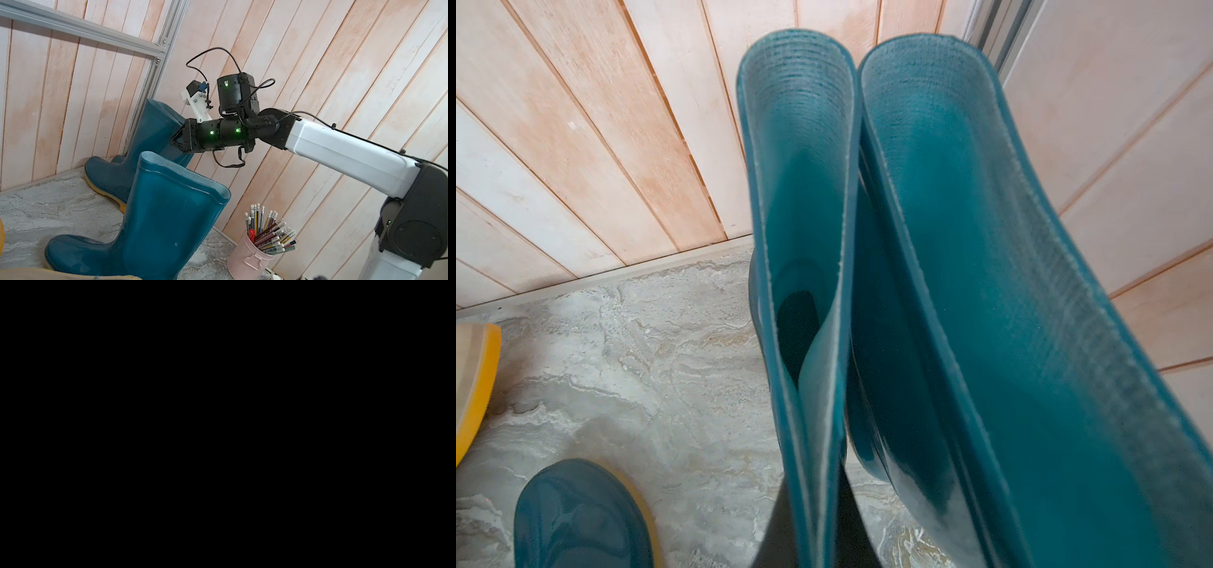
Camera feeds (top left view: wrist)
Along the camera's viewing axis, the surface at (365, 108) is 0.657 m out.
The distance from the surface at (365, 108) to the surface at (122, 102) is 0.692 m.
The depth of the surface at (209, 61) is 0.758 m.
